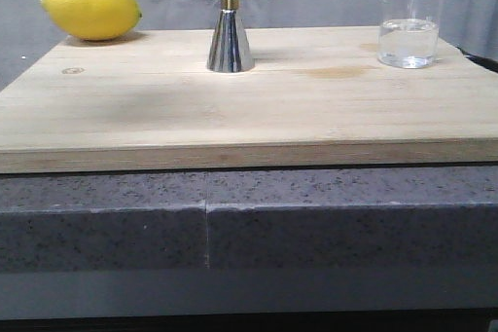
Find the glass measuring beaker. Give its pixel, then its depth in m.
(406, 41), 0.373 m
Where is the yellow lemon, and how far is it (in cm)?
(88, 6), 43.7 cm
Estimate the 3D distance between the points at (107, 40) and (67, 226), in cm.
25.8
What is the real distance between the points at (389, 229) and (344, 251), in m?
0.026
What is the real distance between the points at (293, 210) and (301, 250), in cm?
2.4
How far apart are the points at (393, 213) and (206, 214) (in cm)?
9.6
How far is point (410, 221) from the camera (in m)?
0.246
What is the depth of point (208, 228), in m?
0.248
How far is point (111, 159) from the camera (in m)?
0.267
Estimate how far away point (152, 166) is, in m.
0.269
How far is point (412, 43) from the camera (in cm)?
37.3
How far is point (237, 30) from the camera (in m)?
0.382
